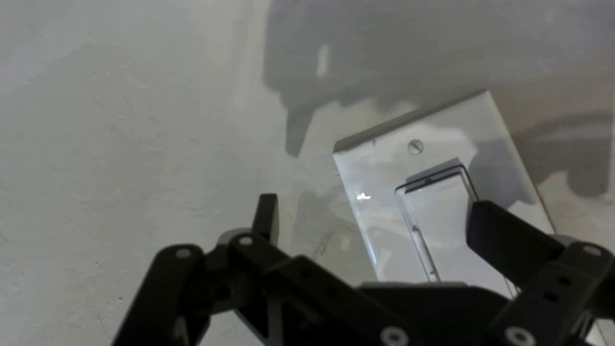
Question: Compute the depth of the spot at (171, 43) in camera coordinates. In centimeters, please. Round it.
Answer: 23

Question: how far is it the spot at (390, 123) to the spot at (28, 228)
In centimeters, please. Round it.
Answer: 26

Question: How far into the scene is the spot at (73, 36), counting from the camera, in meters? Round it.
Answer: 0.25

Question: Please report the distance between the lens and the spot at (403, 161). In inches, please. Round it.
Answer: 7

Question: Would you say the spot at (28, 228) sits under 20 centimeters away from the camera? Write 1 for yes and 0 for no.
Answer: 0

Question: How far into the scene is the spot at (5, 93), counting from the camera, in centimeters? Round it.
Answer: 26

